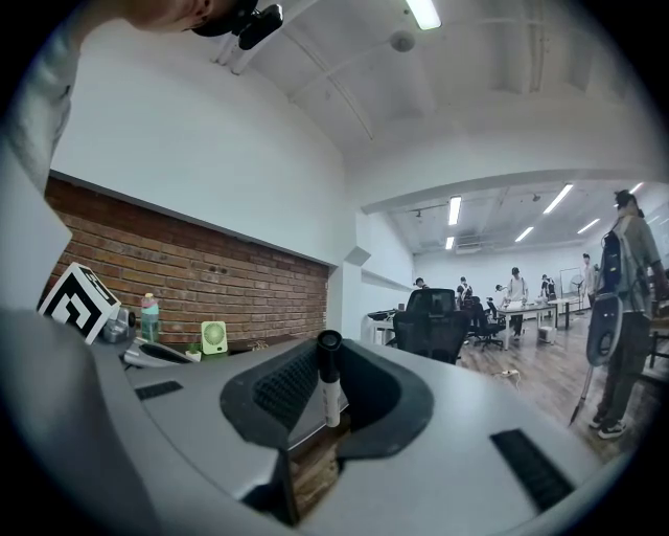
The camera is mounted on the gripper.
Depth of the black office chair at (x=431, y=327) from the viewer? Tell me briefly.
Roughly 34.1 inches.
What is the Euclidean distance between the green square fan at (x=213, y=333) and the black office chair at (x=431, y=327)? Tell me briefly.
Approximately 49.1 inches.
